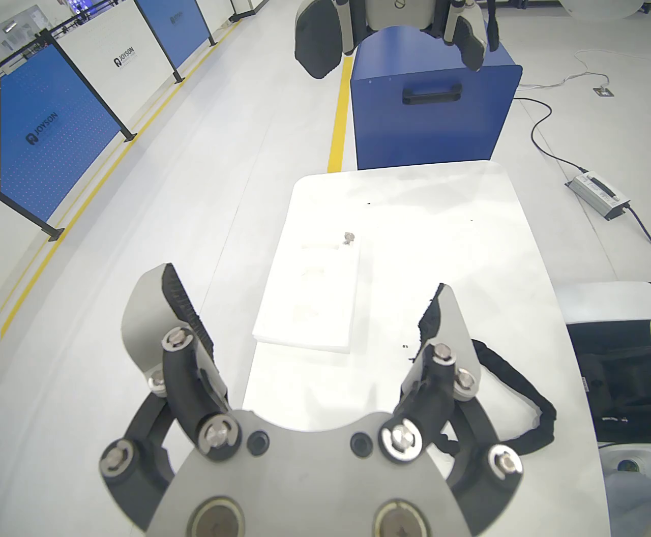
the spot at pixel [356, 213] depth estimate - 66.4 cm.
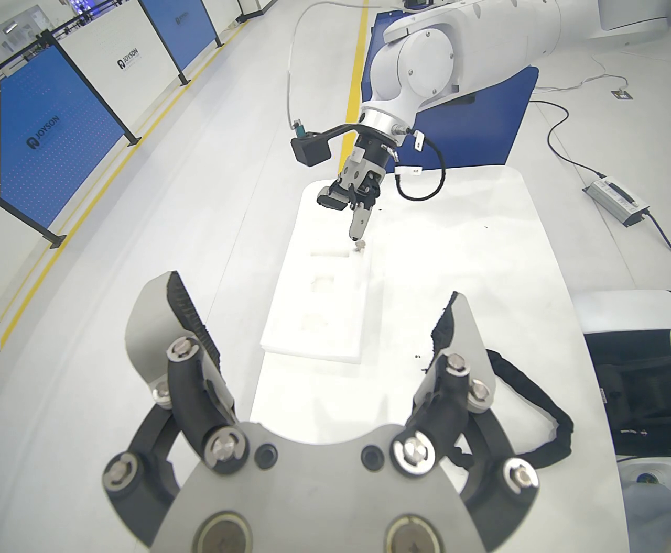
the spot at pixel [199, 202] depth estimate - 191.9 cm.
